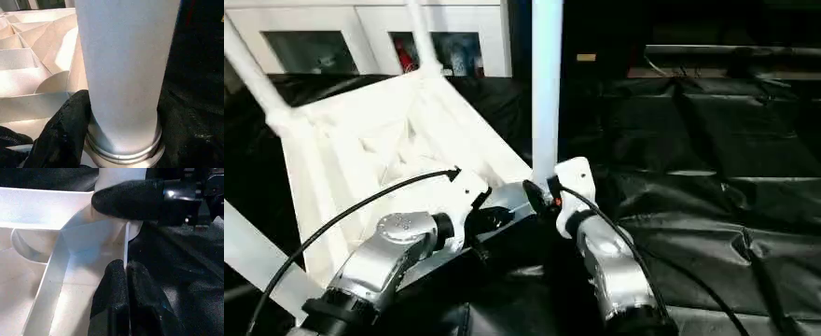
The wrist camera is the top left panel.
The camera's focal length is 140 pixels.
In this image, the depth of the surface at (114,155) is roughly eight centimetres.
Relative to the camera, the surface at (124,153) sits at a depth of eight centimetres.
